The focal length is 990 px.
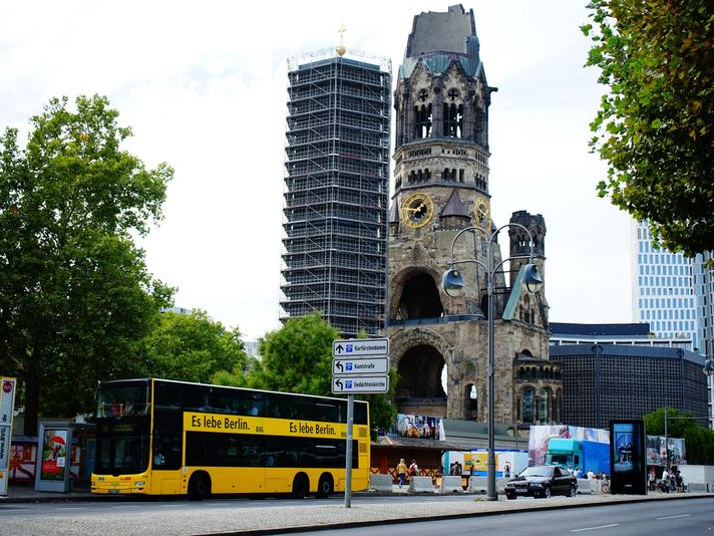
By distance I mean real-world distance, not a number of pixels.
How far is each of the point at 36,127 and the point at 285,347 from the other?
29.3 metres

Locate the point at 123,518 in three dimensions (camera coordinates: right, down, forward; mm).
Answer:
(-4769, 5118, 20265)

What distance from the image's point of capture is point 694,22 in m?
15.2

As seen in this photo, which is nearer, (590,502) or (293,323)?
(590,502)

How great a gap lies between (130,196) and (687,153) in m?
30.5

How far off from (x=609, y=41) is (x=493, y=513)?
13.0 metres

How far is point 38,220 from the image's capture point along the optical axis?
39.3 m

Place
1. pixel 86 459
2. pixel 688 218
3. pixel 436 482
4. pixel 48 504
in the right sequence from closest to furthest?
pixel 688 218, pixel 48 504, pixel 86 459, pixel 436 482

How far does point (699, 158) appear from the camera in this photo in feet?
59.3

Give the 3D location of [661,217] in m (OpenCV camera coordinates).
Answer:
(6.22, -1.03, 20.22)

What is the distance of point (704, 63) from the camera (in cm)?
1480

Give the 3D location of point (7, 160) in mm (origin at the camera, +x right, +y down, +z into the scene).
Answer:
(-14264, -4400, 40450)

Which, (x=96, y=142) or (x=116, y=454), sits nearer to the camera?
(x=116, y=454)

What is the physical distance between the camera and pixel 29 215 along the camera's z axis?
129 ft

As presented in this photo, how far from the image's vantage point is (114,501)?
30961 millimetres

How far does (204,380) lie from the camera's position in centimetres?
5240

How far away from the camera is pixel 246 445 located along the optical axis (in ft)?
107

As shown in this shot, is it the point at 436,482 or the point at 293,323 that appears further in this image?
the point at 293,323

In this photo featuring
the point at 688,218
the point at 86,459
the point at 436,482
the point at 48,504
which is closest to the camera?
the point at 688,218

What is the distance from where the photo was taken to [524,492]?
40698 mm

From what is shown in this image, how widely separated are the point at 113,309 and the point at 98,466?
33.5ft

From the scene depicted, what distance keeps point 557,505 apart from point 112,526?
16741 millimetres

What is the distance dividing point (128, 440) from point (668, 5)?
20.7 m
